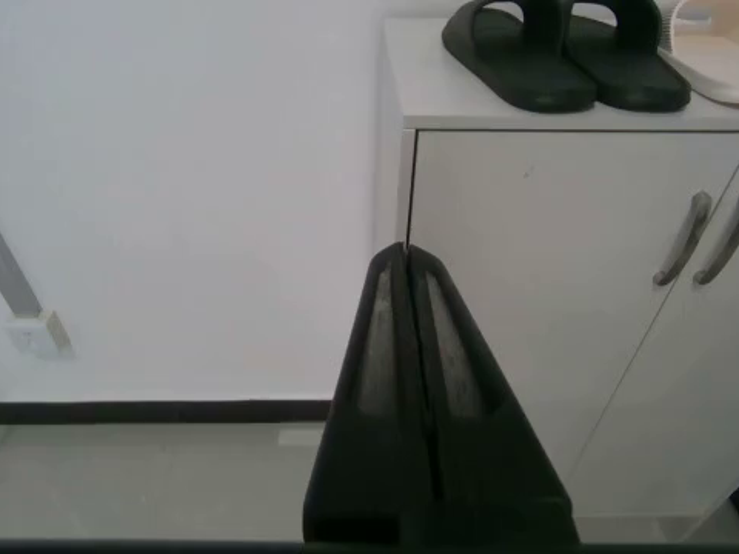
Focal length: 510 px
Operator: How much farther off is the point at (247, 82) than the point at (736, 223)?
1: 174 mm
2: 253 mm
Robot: 1: 174 mm
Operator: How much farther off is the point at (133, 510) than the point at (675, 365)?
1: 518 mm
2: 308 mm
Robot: 2: 308 mm
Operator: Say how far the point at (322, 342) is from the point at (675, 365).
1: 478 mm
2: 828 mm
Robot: 1: 478 mm
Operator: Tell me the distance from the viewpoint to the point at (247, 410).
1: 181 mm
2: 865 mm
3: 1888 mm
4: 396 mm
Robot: 2: 865 mm
